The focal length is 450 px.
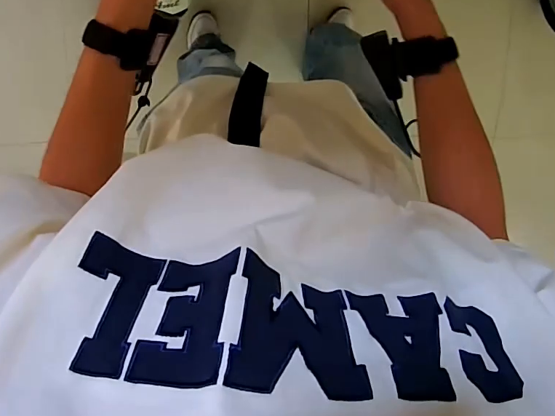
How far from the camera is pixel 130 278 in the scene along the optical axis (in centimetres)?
25.1

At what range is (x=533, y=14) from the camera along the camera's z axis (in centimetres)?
146.9

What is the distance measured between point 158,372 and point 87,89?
25.0 centimetres

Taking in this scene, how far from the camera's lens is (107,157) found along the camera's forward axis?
367 mm

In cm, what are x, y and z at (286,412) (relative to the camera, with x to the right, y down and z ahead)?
(0.6, 9.1, 18.5)

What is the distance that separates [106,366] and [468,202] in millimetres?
357

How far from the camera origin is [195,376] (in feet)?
0.637

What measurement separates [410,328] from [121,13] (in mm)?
314

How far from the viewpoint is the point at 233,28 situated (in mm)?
1417

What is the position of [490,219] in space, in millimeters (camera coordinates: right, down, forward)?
(214, 14, 410)

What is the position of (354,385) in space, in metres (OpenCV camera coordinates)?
(0.039, 0.087, 0.205)

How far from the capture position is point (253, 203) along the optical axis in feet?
0.963

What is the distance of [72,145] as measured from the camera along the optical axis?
1.150ft

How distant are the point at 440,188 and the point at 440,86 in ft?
0.331

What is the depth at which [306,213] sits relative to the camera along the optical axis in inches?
11.70

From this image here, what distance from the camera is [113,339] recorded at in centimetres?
21.4

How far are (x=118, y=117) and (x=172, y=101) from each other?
124 mm
